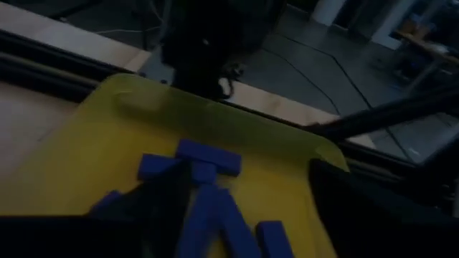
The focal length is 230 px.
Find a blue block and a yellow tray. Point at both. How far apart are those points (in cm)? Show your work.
Blue block: pixel (193, 150), depth ≈ 24.6 cm
Yellow tray: pixel (134, 117), depth ≈ 26.4 cm
Difference in the image plane ≈ 8.0 cm
Depth difference = 26.4 − 24.6 = 1.8 cm
Distance = √(difference in the image plane² + depth difference²) = √(8.0² + 1.8²) = 8.2 cm
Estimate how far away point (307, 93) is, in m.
2.671
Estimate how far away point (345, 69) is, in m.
3.809
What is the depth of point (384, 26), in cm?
494.0
